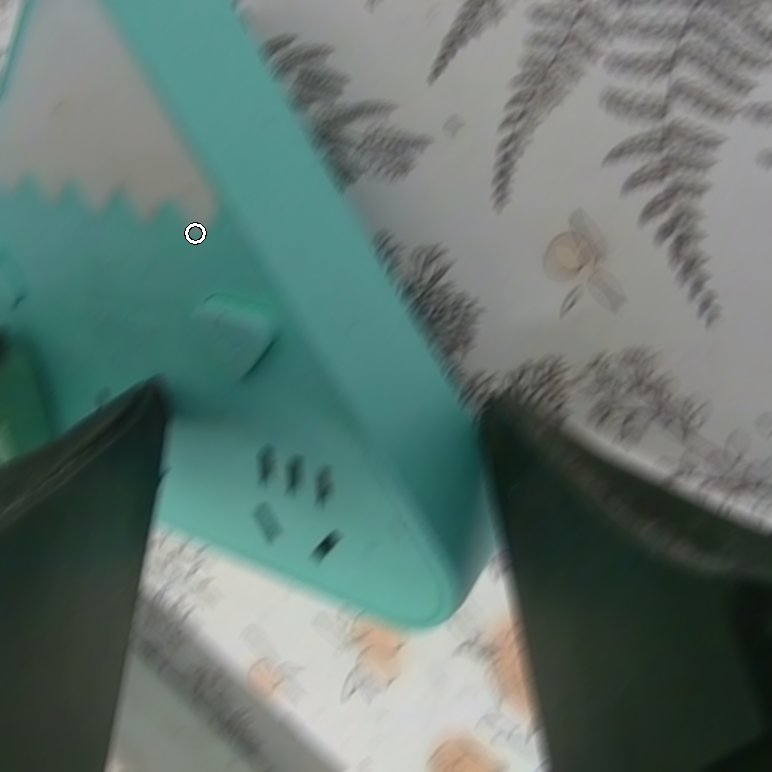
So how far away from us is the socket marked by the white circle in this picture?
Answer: Roughly 0.126 m from the viewpoint.
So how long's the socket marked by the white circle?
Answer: It measures roughly 0.121 m.
